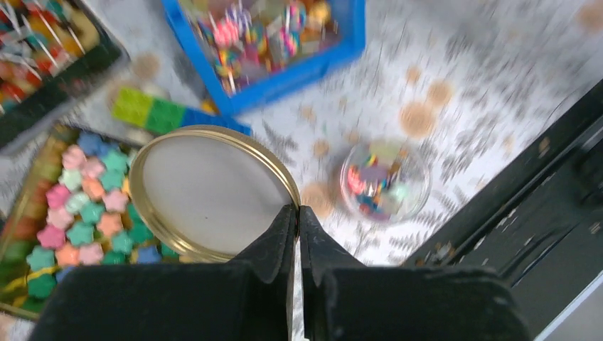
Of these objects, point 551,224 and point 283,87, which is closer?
point 283,87

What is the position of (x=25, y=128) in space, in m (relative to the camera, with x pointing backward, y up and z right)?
(-0.302, 0.046, -0.278)

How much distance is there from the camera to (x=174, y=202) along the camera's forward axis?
153mm

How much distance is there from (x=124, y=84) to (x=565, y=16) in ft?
1.727

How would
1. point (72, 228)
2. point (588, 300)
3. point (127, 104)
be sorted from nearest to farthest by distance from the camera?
point (127, 104)
point (72, 228)
point (588, 300)

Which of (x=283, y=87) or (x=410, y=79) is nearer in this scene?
(x=283, y=87)

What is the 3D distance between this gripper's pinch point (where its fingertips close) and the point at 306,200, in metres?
0.186

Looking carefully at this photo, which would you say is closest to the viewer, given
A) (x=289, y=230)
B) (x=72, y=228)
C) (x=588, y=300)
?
(x=289, y=230)

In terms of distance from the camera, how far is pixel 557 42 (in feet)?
1.206

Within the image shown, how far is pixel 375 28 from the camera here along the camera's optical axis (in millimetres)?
354

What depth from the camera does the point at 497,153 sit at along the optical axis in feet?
1.158

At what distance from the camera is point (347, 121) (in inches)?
13.55

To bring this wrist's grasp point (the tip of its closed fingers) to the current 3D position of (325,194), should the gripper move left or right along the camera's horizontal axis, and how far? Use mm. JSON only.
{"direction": "right", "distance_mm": 27}

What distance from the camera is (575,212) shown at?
0.351m

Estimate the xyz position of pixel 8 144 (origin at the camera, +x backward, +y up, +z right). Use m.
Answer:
(-0.306, 0.030, -0.297)

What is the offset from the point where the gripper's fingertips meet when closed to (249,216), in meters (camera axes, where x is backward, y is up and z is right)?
(-0.002, -0.002, -0.024)

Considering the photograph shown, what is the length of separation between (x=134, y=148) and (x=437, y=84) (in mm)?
339

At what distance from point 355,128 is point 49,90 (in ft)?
1.003

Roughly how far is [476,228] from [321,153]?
8.07 inches

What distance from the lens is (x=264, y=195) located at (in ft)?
0.467

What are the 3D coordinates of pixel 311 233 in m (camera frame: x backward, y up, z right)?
(-0.103, -0.020, 0.003)

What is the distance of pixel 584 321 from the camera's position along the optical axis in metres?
0.342

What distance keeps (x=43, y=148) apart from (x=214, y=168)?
0.804 feet

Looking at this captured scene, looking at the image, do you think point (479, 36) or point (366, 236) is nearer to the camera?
point (366, 236)

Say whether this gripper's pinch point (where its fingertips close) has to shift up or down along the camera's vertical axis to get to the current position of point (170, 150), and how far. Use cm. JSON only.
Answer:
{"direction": "up", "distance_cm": 2.9}

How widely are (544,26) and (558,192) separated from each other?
0.663ft

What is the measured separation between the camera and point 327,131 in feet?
1.122
